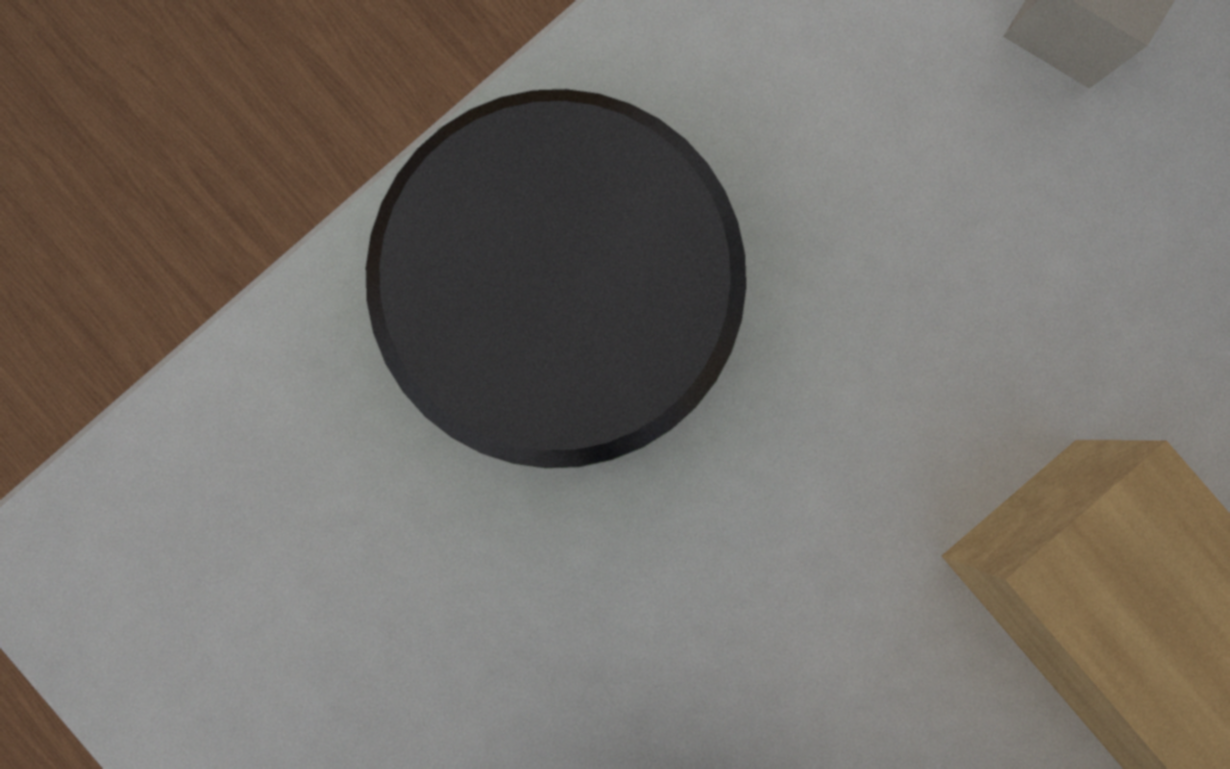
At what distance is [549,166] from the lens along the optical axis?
25.3 centimetres

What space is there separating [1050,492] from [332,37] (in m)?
0.988

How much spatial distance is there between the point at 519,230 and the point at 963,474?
0.125m

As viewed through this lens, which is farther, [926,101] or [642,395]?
[926,101]

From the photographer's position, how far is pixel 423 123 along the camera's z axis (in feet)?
3.620

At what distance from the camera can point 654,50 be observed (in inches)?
11.42

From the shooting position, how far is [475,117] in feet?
0.835

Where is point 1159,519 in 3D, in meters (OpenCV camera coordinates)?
(0.112, 0.028, 0.238)

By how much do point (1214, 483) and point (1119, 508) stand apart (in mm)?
65

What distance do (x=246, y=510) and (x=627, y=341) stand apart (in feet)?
0.353

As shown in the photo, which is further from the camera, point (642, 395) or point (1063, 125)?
point (1063, 125)

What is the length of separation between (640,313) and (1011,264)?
10.1cm

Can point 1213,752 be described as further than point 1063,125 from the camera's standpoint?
No

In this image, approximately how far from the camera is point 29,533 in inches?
11.21

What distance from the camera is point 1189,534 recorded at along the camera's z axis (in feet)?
0.779

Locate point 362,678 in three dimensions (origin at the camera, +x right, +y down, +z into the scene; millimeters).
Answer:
(-62, 72, 283)

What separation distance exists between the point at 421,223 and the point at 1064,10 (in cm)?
15.4

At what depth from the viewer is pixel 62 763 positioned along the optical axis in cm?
107.6

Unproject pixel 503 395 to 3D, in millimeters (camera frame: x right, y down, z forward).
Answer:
(-24, 2, 251)

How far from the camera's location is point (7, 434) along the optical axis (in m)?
1.090

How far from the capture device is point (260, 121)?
3.621 ft
